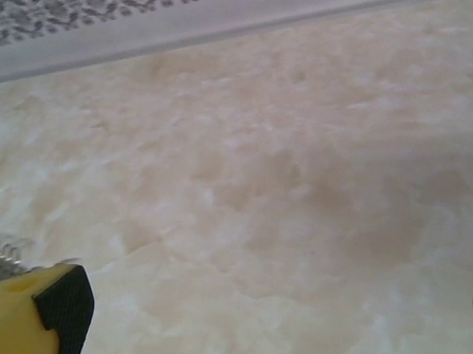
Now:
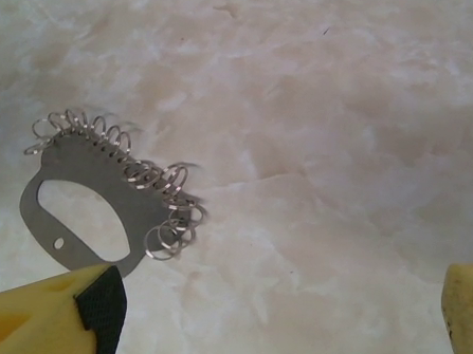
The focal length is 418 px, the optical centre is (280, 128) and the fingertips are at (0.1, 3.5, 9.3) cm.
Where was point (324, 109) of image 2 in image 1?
[175, 184]
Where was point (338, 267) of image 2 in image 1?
[188, 308]
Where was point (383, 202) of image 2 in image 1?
[221, 245]
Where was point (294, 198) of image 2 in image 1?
[154, 261]
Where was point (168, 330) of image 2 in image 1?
out of view
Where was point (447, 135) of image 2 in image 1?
[266, 179]
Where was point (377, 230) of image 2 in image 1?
[217, 269]
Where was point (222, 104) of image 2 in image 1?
[97, 202]
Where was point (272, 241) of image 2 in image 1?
[137, 303]
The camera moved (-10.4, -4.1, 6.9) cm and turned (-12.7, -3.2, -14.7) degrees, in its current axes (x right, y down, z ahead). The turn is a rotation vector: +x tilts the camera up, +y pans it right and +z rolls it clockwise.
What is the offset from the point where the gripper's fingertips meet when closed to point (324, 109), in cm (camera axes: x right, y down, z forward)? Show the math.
Match in image 1: (175, 184)
Lens distortion: small
Corrected for the turn = (175, 184) rotated by (12.7, 3.2, 14.7) degrees = (200, 67)
Shift in x = 200 - 324 = -124 px
Pixels from centre = 200 - 280 = -80 px
Depth = (focal length · move right - pixels from centre · move ahead) / shift = (418 · (-10.4) - (-80) · 6.9) / (-124) = (-4347.2 - (-552)) / (-124) = -3795.2 / (-124) = 30.6 cm
Right of the camera = (x - centre x) · depth / focal length = (324 - 280) · 30.6 / 418 = 3.2 cm
Down from the camera = (y - centre y) · depth / focal length = (109 - 128) · 30.6 / 418 = -1.4 cm
Offset = (right, down, depth) - fingertips = (3.2, -1.4, 30.6) - (0.1, 3.5, 9.3) = (3.1, -4.9, 21.3) cm
If I closed now, would that point be between the fingertips? no
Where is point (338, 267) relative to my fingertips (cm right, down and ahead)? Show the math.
Match in image 1: (188, 308)
Lens distortion: small
Corrected for the turn = (188, 308) rotated by (12.7, 3.2, 14.7) degrees = (189, 182)
Shift in x = 189 - 338 = -149 px
Pixels from centre = 189 - 280 = -91 px
Depth = (focal length · move right - pixels from centre · move ahead) / shift = (418 · (-10.4) - (-91) · 6.9) / (-149) = (-4347.2 - (-627.9)) / (-149) = -3719.3 / (-149) = 25.0 cm
Right of the camera = (x - centre x) · depth / focal length = (338 - 280) · 25.0 / 418 = 3.5 cm
Down from the camera = (y - centre y) · depth / focal length = (267 - 128) · 25.0 / 418 = 8.3 cm
Offset = (right, down, depth) - fingertips = (3.5, 8.3, 25.0) - (0.1, 3.5, 9.3) = (3.4, 4.8, 15.7) cm
If I closed now, would that point be between the fingertips? no
